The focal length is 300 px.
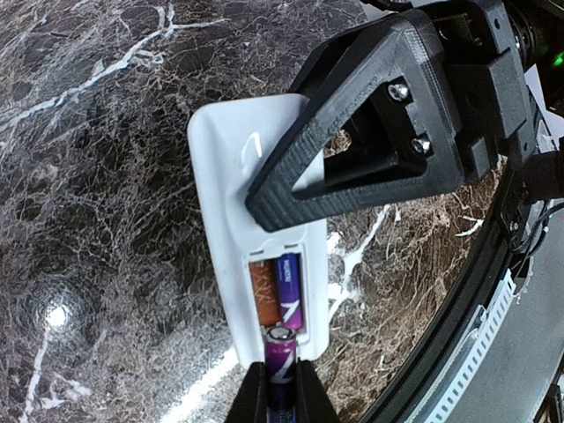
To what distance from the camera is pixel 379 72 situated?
0.265 ft

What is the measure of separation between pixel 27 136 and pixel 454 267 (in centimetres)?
37.1

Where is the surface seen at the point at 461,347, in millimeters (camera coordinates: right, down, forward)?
(198, 143, 257)

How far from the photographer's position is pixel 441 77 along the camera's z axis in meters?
0.082

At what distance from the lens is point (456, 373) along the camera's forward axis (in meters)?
0.254

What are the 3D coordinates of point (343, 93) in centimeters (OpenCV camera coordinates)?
(2.1, -3.6, 8.5)

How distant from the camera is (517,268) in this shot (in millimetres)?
308

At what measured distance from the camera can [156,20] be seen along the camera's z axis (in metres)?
0.180

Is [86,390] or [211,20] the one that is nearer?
[86,390]

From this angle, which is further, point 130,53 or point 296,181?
point 130,53

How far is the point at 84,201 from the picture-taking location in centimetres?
16.0

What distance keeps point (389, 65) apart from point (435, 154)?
0.035 metres

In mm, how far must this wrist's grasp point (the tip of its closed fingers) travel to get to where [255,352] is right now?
44

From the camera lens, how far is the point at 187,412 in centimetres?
16.9

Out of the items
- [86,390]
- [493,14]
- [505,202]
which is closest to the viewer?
[493,14]

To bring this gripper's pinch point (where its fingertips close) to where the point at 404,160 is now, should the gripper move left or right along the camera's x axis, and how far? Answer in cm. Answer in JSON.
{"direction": "right", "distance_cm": 4.7}

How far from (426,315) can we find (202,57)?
0.932 ft

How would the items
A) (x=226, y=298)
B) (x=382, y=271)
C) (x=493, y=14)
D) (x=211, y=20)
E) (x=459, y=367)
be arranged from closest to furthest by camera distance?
(x=493, y=14), (x=226, y=298), (x=211, y=20), (x=382, y=271), (x=459, y=367)

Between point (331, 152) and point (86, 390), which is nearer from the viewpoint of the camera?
point (86, 390)

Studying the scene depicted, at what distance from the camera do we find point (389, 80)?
0.082m

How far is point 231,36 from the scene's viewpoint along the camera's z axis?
19.9 cm

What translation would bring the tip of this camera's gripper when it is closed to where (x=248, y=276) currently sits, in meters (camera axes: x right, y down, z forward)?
(-0.013, -0.029, 0.025)

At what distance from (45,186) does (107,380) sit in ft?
0.424

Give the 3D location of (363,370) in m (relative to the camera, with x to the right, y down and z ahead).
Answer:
(0.072, 0.128, 0.217)

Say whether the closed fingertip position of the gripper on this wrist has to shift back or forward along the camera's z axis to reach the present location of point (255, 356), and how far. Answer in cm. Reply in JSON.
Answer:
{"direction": "forward", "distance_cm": 4.1}

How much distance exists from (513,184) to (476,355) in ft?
0.703

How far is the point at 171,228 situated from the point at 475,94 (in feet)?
0.554
